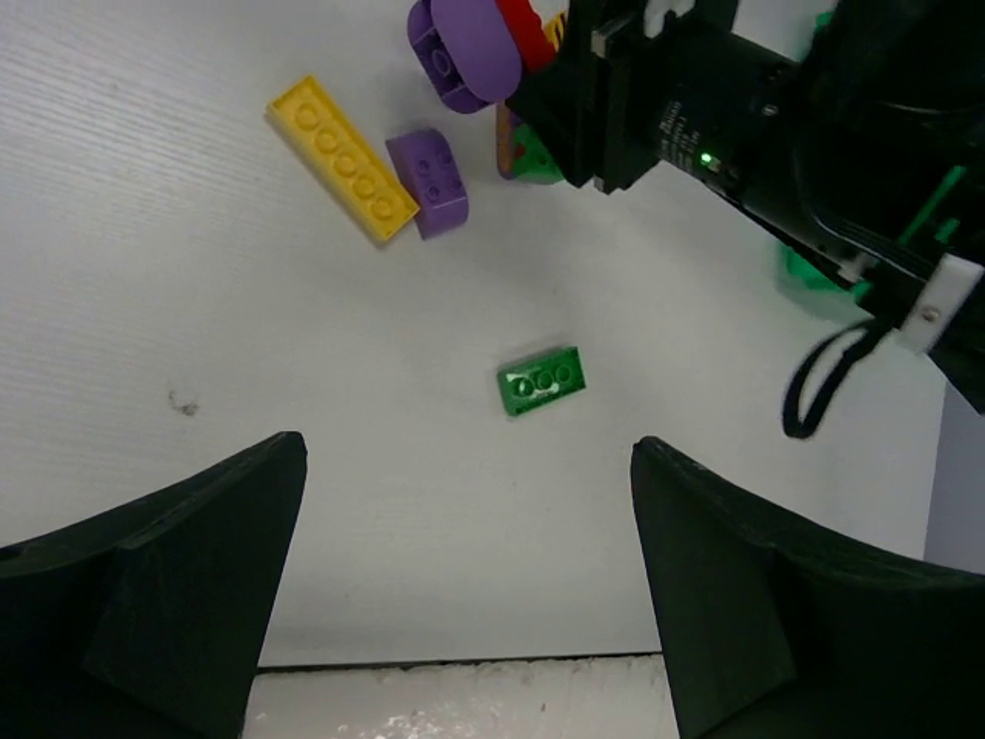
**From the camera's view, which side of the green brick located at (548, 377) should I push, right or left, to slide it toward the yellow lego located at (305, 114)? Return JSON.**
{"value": "right"}

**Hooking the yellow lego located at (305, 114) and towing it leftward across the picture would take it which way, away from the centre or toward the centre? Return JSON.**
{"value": "away from the centre"}

